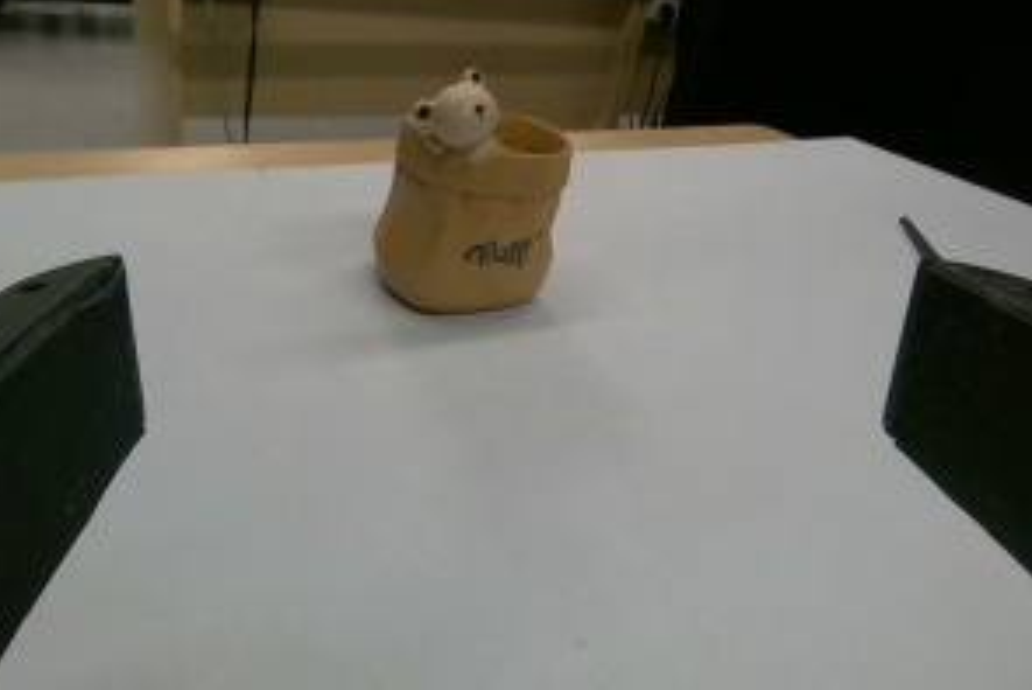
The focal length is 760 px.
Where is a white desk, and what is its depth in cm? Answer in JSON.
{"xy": [481, 548], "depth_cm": 22.7}
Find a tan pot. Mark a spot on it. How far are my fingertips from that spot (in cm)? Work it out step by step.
Where the fingertips would meet: pixel (501, 283), depth ≈ 11.2 cm
Tan pot: pixel (474, 225), depth ≈ 32.4 cm
Ahead = object depth - fingertip depth = 32.4 - 11.2 = 21.2 cm
Right of the fingertips ≈ 0.7 cm
Down from the fingertips ≈ -2.1 cm
Distance = sqrt(ahead^2 + right^2 + down^2) = sqrt(21.2^2 + 0.7^2 + (-2.1)^2) = 21.3 cm
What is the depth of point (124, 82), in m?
2.947
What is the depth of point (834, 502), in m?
0.267
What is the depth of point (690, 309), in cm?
38.3
